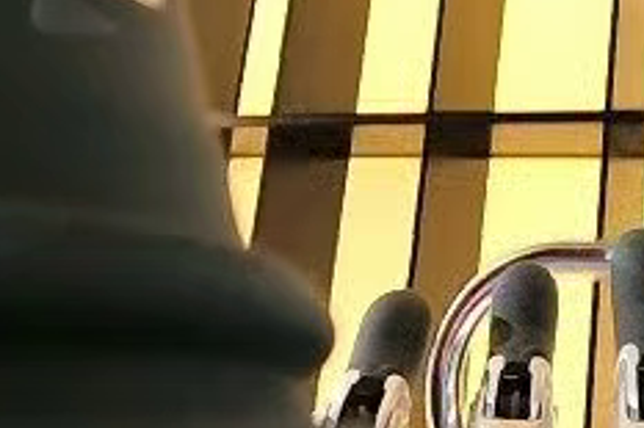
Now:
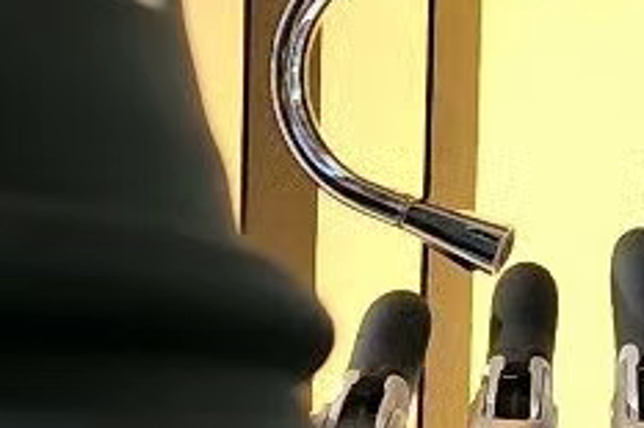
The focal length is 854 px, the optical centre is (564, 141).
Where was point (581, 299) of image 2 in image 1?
out of view
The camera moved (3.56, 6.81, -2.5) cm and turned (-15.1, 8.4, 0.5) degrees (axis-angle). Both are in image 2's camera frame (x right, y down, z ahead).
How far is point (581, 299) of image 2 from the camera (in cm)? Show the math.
Same point in image 1: out of view, so can't triangulate
Depth by eye ≈ 69.0 cm
